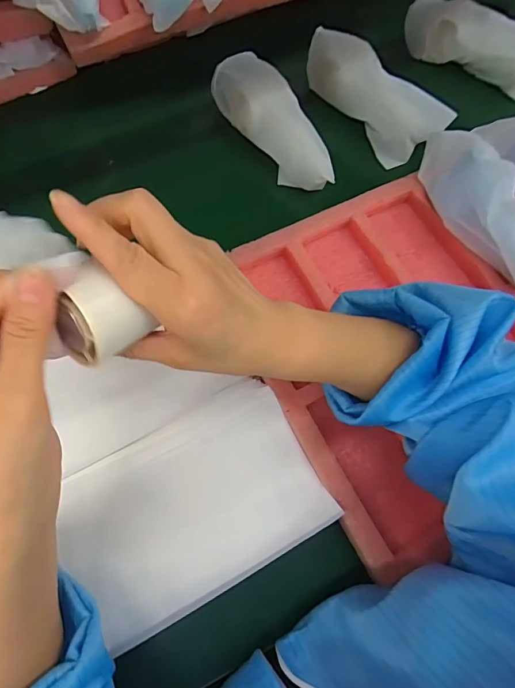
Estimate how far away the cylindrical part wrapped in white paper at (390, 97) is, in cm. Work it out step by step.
Opposite edges: (315, 30), (425, 141)
True size ≈ 19.6 cm
Size in the image = √((425 − 315)² + (141 − 30)²) = 156 px
Focal length ≈ 400 px
Distance from the camera = focal length × true size / size in the image = 400 × 19.6 / 156 = 50.3 cm
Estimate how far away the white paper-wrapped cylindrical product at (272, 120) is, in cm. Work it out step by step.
Opposite edges: (223, 60), (324, 187)
True size ≈ 19.6 cm
Size in the image = √((324 − 223)² + (187 − 60)²) = 162 px
Distance from the camera = focal length × true size / size in the image = 400 × 19.6 / 162 = 48.4 cm
